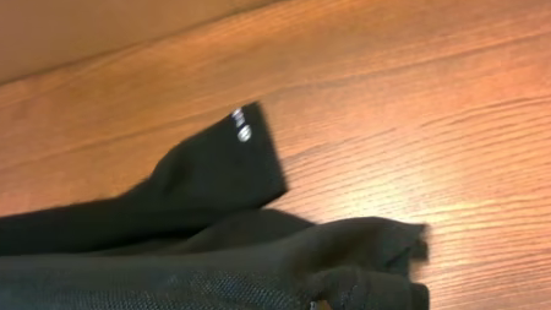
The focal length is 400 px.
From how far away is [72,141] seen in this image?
2.227 feet

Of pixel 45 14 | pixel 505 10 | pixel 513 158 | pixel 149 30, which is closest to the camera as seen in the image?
pixel 513 158

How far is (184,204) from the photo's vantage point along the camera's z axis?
564mm

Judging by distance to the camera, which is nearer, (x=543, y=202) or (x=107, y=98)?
(x=543, y=202)

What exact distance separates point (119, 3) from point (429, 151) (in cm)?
48.7

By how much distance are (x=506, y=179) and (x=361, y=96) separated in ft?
0.711

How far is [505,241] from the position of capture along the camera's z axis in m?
0.447

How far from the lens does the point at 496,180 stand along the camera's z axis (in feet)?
1.546

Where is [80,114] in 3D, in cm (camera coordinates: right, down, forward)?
(-32.7, -6.7, 69.3)

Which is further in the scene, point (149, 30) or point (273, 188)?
point (149, 30)

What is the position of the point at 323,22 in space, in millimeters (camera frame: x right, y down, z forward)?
(75, -202, 615)

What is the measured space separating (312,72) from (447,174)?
24.1 centimetres

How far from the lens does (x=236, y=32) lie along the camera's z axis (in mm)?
655

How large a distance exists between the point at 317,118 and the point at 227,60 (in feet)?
0.602

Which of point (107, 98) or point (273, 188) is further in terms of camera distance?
point (107, 98)

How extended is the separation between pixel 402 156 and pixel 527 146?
0.498 ft

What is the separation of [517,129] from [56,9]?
2.133ft

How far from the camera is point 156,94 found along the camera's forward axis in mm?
661

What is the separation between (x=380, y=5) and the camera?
59.7 centimetres

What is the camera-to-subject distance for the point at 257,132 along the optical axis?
0.582 meters

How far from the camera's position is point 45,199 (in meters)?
0.657

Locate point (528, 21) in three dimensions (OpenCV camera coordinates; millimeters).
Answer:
(343, -181, 523)

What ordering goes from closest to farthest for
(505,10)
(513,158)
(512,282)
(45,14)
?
(512,282), (513,158), (505,10), (45,14)
